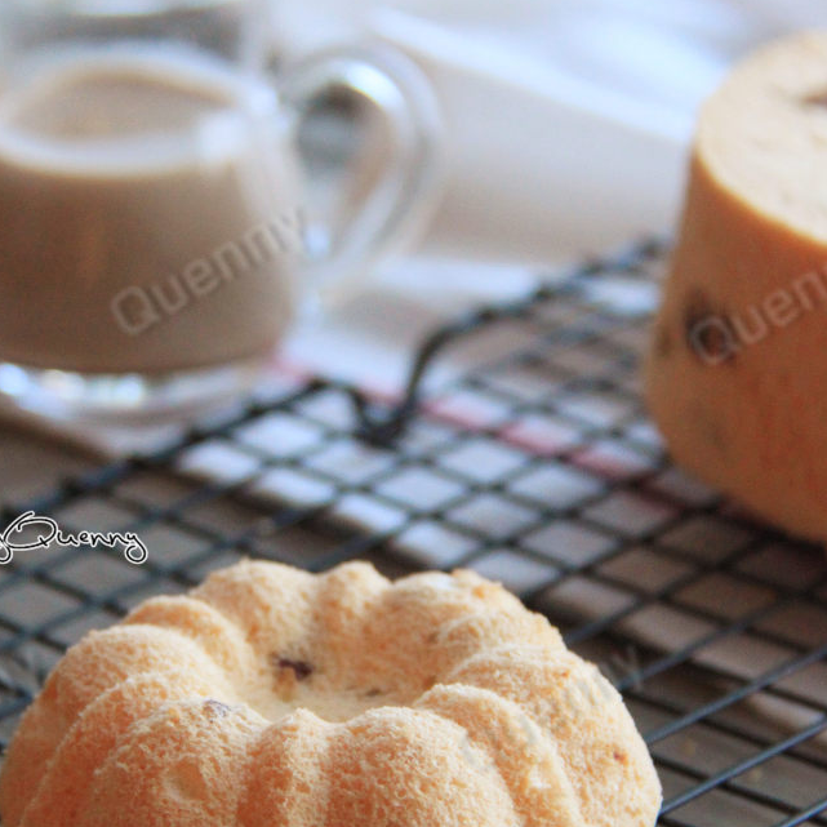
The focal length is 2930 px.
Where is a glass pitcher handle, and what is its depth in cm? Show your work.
Pixel: (398, 160)
Endpoints: (367, 269), (370, 49)
Apparent span = √((370 - 367)² + (269 - 49)²) = 220 px
True span ≈ 4.4 cm
Distance = focal length × true span / apparent span = 2930 × 4.4 / 220 = 58.6 cm
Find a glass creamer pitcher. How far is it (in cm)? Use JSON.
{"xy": [154, 159], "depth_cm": 54.8}
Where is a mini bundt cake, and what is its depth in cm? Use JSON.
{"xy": [324, 785], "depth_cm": 40.0}
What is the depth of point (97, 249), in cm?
54.5
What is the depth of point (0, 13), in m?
0.554
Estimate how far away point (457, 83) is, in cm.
62.4
